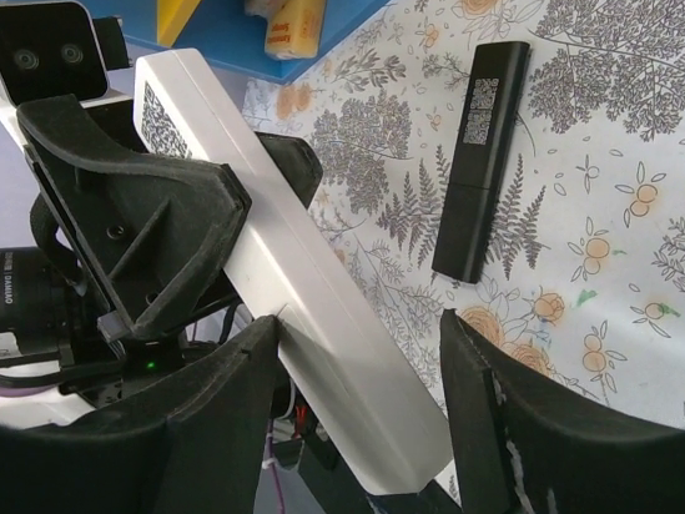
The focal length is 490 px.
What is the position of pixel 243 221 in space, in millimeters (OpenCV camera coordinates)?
(-27, -10, 136)

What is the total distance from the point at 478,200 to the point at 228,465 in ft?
0.828

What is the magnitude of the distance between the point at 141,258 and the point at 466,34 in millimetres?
277

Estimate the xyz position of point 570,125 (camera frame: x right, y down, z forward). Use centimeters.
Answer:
(13.0, -7.5, 27.3)

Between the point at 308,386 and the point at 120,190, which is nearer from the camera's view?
the point at 308,386

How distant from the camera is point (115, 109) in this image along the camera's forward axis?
215 mm

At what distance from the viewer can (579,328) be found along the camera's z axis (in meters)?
0.263

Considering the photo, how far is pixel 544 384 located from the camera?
9.0 centimetres

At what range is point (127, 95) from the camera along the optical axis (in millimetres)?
234

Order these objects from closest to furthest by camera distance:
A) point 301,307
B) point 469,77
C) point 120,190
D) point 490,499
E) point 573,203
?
point 490,499, point 301,307, point 120,190, point 573,203, point 469,77

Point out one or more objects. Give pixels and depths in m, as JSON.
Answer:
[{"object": "black slim remote", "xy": [477, 146], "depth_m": 0.311}]

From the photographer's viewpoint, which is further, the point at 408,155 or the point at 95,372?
the point at 408,155

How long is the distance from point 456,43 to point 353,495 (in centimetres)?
37.9

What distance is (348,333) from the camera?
0.137 m

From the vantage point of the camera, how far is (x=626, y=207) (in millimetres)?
245

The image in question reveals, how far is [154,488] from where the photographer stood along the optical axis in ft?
0.208

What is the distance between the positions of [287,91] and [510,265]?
358mm

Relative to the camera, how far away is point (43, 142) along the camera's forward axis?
18.1 centimetres
